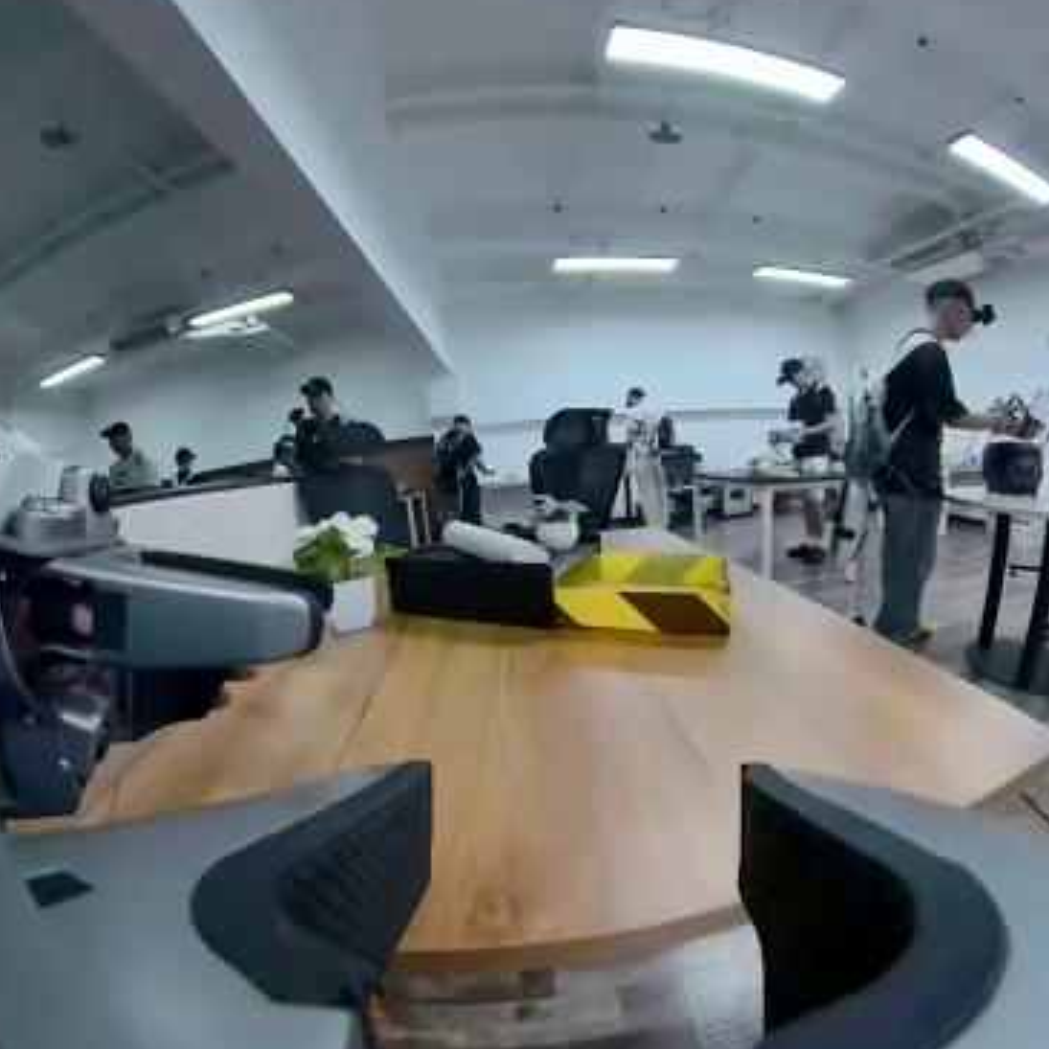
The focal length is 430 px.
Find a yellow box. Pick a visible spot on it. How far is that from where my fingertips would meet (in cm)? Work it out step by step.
Where the fingertips would meet: pixel (546, 762), depth: about 10.7 cm
Yellow box: pixel (673, 604), depth: about 45.8 cm
Forward = object depth - fingertip depth = 45.8 - 10.7 = 35.1 cm
Right of the fingertips: about 11.5 cm
Down from the fingertips: about -0.3 cm
Distance = sqrt(forward^2 + right^2 + down^2) = sqrt(35.1^2 + 11.5^2 + (-0.3)^2) = 36.9 cm
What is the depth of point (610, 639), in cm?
46.6
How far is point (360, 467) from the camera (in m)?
1.408
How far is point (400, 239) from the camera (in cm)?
262.2
